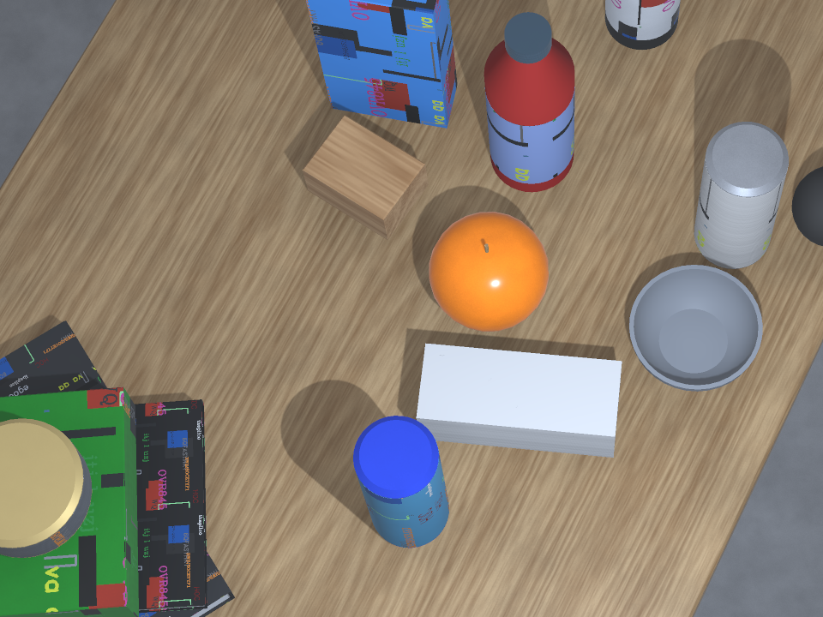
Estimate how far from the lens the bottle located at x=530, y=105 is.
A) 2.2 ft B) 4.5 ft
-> B
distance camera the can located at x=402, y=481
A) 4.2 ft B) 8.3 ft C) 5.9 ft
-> A
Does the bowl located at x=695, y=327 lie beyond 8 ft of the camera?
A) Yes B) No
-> B
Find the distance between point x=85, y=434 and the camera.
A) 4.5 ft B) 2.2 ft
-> A
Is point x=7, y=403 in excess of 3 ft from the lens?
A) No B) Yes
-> B
